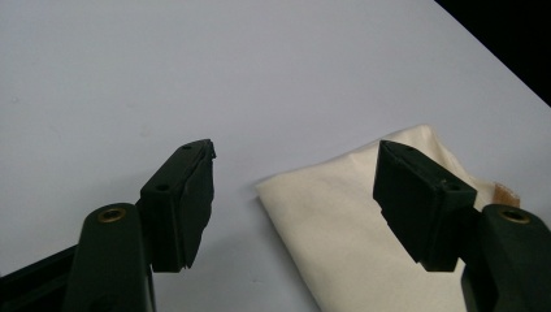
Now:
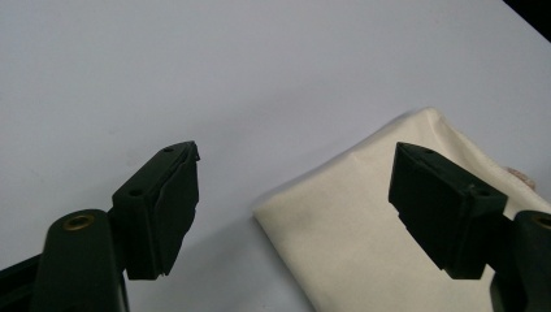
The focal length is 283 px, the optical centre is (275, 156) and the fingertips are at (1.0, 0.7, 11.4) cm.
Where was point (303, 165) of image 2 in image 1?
[306, 158]
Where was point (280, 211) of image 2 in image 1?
[282, 194]
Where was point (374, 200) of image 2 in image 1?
[368, 195]
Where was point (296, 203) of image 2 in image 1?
[298, 190]
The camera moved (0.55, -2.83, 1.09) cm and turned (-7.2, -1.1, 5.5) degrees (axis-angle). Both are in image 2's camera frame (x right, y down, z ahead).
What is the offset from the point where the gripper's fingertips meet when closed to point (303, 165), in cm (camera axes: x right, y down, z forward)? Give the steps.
In image 1: (306, 158)
Lens distortion: small
Corrected for the turn = (306, 158) rotated by (7.2, 1.1, -5.5) degrees = (310, 119)
Shift in y = 119 - 165 = -46 px
Pixels from centre = 119 - 156 = -37 px
Depth = (focal length * move down - pixels from centre * move ahead) / shift = (283 * (-2.83) - (-37) * 1.09) / (-46) = (-800.89 - (-40.33)) / (-46) = -760.56 / (-46) = 16.5 cm
Right of the camera = (x - centre x) * depth / focal length = (303 - 275) * 16.5 / 283 = 1.6 cm
Down from the camera = (y - centre y) * depth / focal length = (165 - 156) * 16.5 / 283 = 0.5 cm
Offset = (right, down, depth) - fingertips = (1.6, 0.5, 16.5) - (1.0, 0.7, 11.4) = (0.6, -0.2, 5.1) cm
Between the fingers? no
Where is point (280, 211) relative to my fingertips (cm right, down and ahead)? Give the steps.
In image 1: (282, 194)
Lens distortion: small
Corrected for the turn = (282, 194) rotated by (7.2, 1.1, -5.5) degrees = (289, 157)
Shift in y = 157 - 211 = -54 px
Pixels from centre = 157 - 156 = 1 px
Depth = (focal length * move down - pixels from centre * move ahead) / shift = (283 * (-2.83) - 1 * 1.09) / (-54) = (-800.89 - 1.09) / (-54) = -801.98 / (-54) = 14.9 cm
Right of the camera = (x - centre x) * depth / focal length = (280 - 275) * 14.9 / 283 = 0.3 cm
Down from the camera = (y - centre y) * depth / focal length = (211 - 156) * 14.9 / 283 = 2.9 cm
Offset = (right, down, depth) - fingertips = (0.3, 2.9, 14.9) - (1.0, 0.7, 11.4) = (-0.7, 2.2, 3.5) cm
Between the fingers? no
